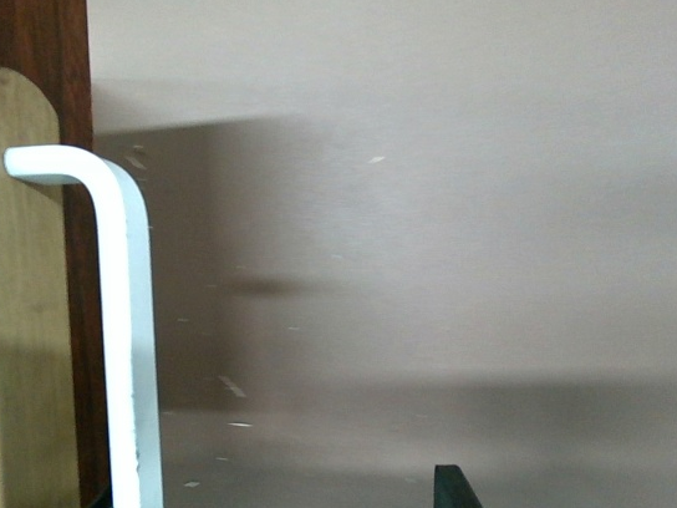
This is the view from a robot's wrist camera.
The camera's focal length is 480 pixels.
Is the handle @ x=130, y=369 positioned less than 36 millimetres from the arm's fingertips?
nope
